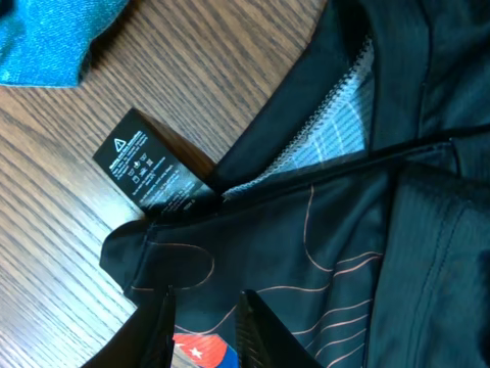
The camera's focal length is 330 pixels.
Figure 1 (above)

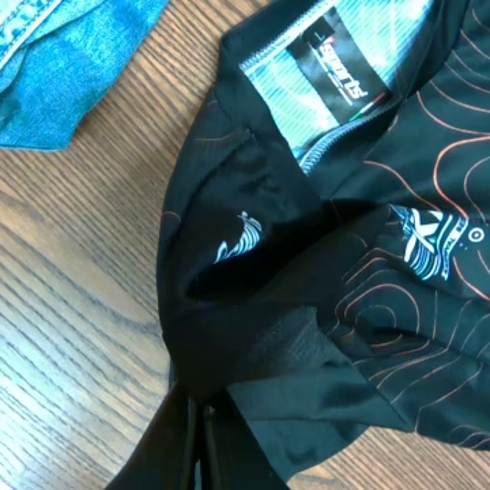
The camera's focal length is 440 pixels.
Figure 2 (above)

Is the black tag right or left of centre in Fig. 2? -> right
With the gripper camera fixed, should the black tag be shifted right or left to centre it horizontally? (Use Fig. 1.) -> right
